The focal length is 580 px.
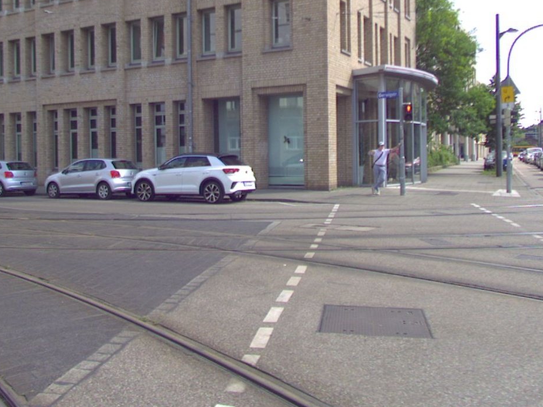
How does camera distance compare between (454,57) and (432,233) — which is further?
(454,57)

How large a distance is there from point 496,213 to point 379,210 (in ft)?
9.06

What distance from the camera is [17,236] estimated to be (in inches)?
421

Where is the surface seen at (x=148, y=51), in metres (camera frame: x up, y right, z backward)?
(6.28, -5.21, -24.11)

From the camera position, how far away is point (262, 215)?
14240mm

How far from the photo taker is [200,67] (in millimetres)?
22872

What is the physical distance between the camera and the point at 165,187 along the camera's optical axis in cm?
1834

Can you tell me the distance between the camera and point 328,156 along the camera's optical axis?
816 inches

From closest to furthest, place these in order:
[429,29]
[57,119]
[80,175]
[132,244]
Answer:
[132,244], [80,175], [57,119], [429,29]

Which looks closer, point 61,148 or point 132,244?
point 132,244

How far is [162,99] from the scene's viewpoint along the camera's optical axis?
2377 cm

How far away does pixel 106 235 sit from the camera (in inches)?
431

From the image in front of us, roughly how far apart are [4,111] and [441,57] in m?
23.4

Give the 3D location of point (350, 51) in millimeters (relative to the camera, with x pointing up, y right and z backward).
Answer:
(5784, 3068, -22689)

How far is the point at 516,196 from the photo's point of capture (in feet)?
64.1

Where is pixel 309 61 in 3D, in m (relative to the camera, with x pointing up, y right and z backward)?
(4.95, 1.36, -20.71)

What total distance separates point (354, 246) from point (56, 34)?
2171 centimetres

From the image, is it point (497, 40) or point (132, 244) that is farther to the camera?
point (497, 40)

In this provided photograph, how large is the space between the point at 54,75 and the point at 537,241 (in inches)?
923

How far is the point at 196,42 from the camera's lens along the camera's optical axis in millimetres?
22897

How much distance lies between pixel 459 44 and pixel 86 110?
20.5m

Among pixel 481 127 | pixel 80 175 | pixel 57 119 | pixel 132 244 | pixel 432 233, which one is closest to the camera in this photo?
pixel 132 244

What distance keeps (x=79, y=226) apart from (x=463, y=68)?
2717 centimetres
